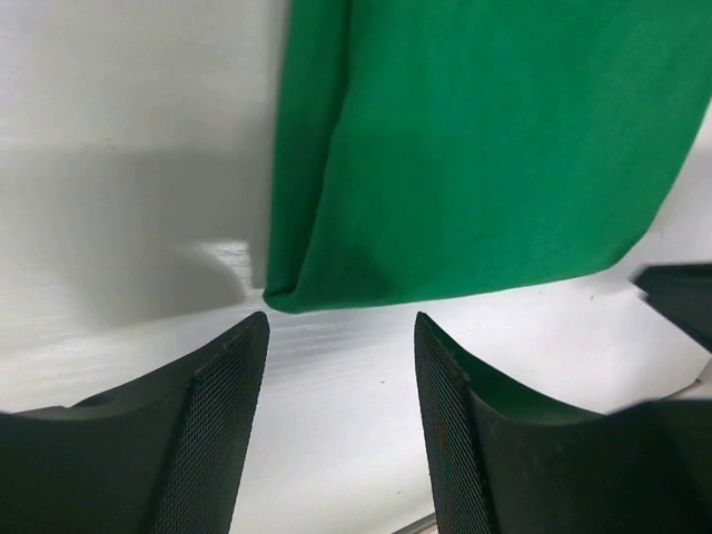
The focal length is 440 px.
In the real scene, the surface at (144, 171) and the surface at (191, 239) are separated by 2.5cm, point to point.
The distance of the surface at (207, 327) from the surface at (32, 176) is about 6.9cm.
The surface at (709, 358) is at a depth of 59.2cm.
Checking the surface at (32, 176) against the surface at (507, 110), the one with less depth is the surface at (32, 176).
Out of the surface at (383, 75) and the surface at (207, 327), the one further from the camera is the surface at (207, 327).
